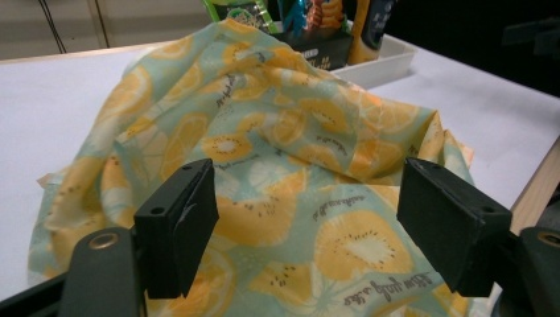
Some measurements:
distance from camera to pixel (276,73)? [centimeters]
about 21.3 cm
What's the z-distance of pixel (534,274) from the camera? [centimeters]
about 5.3 cm
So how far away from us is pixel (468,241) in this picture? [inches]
about 2.7 in
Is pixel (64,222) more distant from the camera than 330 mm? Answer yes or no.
no
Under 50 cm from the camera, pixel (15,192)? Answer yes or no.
yes
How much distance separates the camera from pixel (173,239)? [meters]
about 0.067 m
